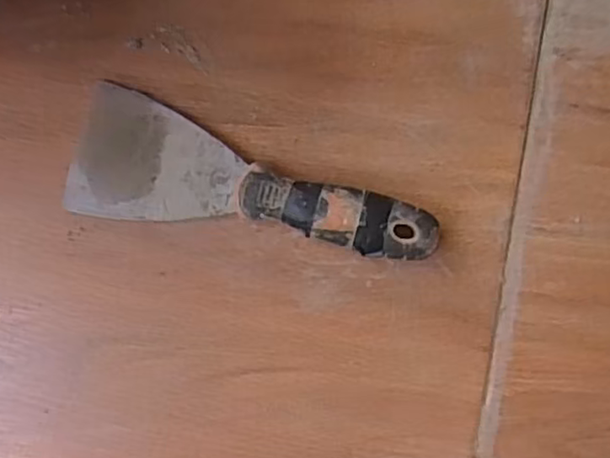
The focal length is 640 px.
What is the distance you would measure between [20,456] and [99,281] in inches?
4.14

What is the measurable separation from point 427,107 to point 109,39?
18.3 centimetres

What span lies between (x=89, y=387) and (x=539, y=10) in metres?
0.331

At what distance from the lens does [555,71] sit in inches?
14.53

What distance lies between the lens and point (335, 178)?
36.3 centimetres

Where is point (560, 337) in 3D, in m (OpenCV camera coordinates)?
(0.146, 0.062, 0.367)

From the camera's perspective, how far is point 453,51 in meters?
0.366

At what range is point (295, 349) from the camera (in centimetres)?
36.1

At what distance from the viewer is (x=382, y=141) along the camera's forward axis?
363 mm

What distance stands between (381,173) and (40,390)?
0.736 feet

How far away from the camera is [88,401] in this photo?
0.354 meters

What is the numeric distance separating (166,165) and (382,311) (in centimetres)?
14.5

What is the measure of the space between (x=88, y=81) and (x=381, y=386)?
0.237 meters

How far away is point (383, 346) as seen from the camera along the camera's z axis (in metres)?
0.362

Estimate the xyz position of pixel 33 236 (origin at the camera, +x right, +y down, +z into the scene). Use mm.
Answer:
(-150, 4, 355)

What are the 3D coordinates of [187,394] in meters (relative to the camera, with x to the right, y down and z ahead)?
(-0.065, 0.091, 0.355)

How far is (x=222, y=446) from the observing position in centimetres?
35.6

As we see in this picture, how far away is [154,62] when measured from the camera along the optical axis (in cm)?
35.9
